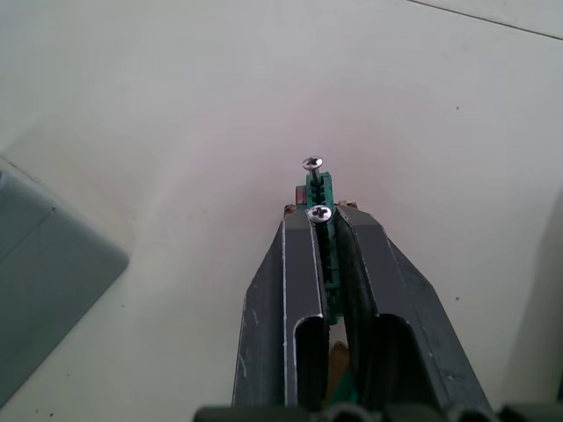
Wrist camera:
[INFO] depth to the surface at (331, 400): 0.080 m
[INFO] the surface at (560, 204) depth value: 0.111 m
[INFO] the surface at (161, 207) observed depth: 0.129 m
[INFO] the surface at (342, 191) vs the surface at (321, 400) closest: the surface at (321, 400)
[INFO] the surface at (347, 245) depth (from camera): 0.076 m
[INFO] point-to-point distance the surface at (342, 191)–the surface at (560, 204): 0.071 m
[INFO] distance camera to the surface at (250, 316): 0.064 m
